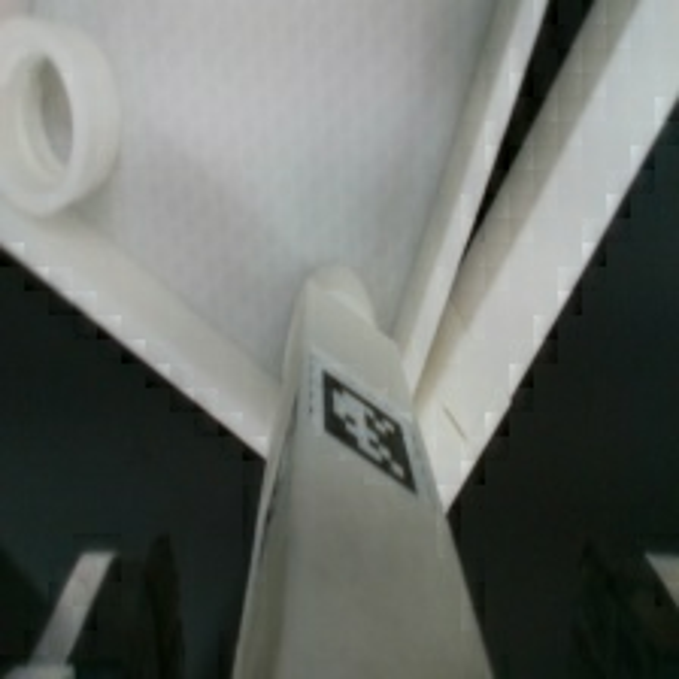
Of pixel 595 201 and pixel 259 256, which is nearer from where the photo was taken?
pixel 595 201

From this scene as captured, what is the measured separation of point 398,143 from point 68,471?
150 mm

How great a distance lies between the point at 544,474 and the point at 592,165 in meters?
0.080

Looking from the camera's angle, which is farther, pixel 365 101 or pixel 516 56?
pixel 365 101

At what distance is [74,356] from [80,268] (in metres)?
0.039

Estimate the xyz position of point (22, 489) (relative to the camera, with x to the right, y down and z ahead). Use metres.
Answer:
(-0.131, 0.036, 0.195)

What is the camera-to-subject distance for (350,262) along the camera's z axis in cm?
18.1

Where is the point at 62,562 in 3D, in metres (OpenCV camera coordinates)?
(-0.118, 0.054, 0.201)

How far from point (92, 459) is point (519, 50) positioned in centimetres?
17.8

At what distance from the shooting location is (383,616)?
0.066 metres

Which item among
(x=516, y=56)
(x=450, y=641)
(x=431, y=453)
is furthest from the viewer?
(x=431, y=453)

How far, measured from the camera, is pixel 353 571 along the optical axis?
2.70 inches

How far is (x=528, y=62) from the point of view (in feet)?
0.560

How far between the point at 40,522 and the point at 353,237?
145 millimetres

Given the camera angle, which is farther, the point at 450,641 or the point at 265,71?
the point at 265,71

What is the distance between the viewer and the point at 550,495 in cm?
20.0

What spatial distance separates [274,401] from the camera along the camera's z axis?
6.91 inches

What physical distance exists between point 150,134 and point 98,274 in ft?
0.109

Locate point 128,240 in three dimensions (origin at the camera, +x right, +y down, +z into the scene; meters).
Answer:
(-0.080, -0.019, 0.177)

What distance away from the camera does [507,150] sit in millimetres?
176

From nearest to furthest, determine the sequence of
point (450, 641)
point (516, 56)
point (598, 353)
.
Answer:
point (450, 641)
point (516, 56)
point (598, 353)

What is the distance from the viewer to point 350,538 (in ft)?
0.241

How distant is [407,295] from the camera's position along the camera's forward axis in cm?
17.8
